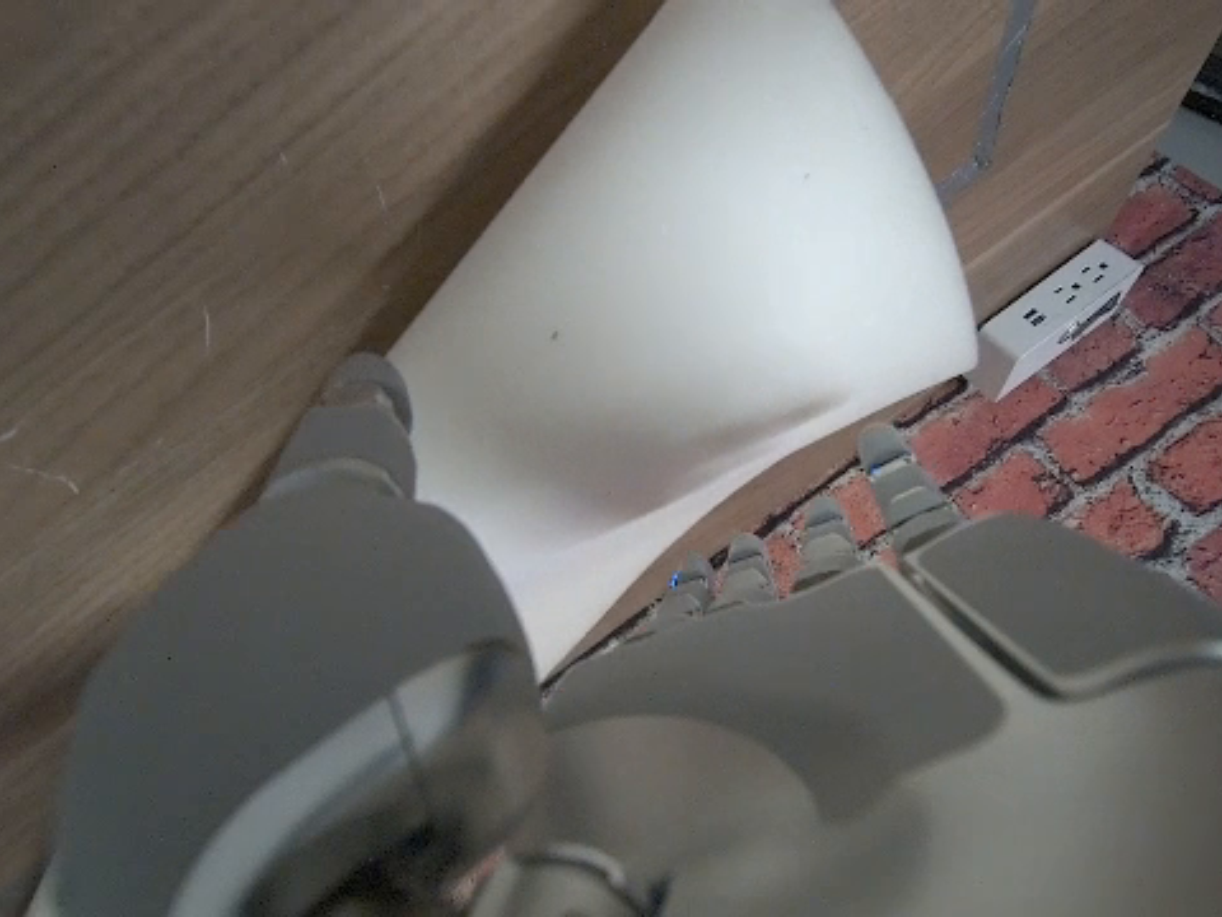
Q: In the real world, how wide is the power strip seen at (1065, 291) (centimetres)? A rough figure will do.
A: 6 cm.
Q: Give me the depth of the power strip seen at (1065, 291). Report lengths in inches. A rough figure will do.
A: 20 in.
